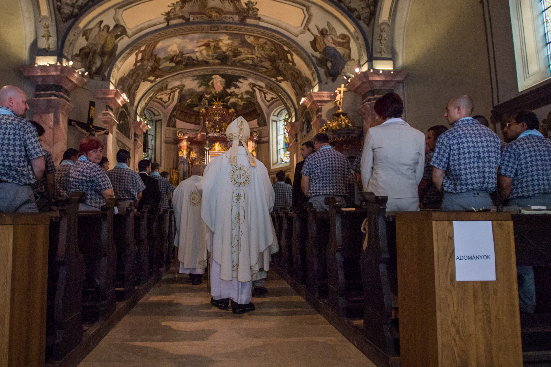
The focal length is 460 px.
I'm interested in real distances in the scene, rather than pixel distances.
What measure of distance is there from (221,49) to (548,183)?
13.2m

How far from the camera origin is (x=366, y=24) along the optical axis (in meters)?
11.1

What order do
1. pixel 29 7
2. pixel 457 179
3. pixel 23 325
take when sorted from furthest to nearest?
pixel 29 7, pixel 457 179, pixel 23 325

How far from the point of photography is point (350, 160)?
10.9 meters

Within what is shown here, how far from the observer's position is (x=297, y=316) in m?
4.18

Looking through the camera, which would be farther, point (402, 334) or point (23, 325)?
point (402, 334)

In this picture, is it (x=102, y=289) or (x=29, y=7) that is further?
(x=29, y=7)

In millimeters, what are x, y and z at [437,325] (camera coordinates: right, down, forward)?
(716, 631, 2173)

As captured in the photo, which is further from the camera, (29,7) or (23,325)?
(29,7)

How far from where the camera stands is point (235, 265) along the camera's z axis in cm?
436

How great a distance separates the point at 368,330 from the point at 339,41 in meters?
10.2

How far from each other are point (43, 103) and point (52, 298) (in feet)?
26.8

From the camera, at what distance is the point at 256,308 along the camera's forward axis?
4.52 m

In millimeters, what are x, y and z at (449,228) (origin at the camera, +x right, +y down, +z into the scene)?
(792, 206, 2221)

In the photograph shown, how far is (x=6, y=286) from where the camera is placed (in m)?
1.93

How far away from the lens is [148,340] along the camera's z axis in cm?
329

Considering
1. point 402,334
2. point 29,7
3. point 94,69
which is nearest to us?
point 402,334

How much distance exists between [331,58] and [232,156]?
899 centimetres

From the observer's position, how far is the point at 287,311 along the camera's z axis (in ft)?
14.4

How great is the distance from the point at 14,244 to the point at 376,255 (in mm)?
2061

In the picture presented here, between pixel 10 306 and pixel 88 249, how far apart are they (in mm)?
1707

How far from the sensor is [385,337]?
2.76 metres

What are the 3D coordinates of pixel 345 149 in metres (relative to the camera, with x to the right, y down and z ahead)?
(1.66, -0.83, 11.40)
